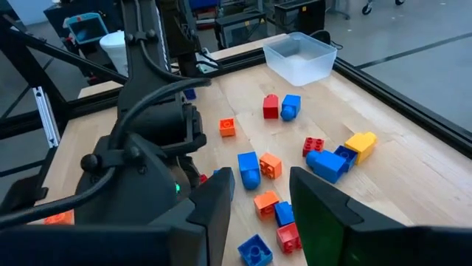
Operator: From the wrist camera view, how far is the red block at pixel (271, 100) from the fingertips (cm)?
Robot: roughly 43cm
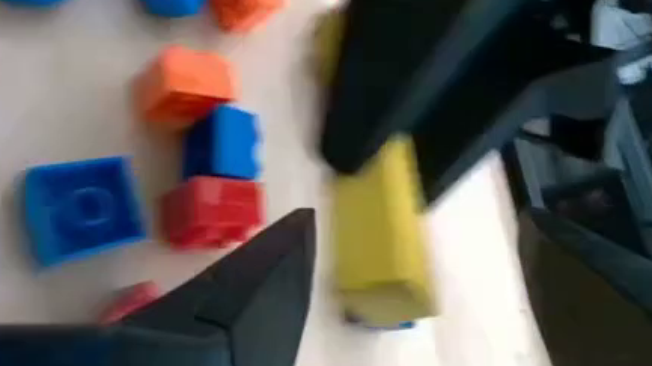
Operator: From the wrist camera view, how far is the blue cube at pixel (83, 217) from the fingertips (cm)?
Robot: roughly 12cm
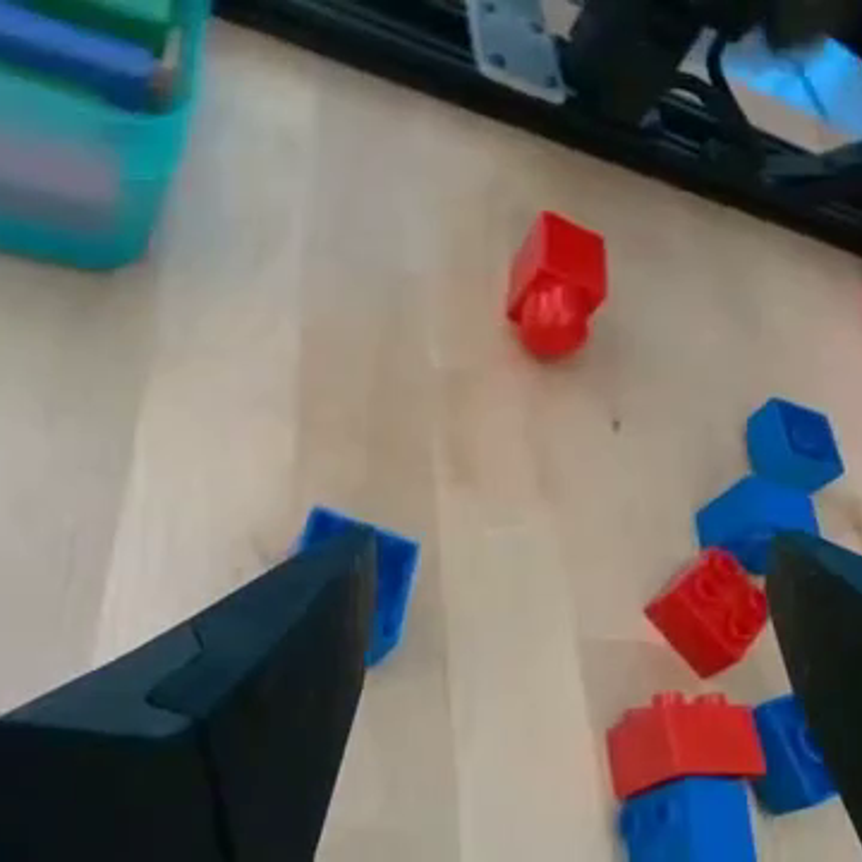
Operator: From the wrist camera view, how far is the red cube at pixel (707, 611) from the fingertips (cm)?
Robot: roughly 16cm
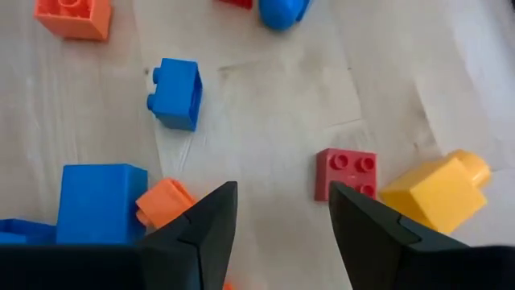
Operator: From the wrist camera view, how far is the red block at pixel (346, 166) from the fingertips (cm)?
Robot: roughly 6cm
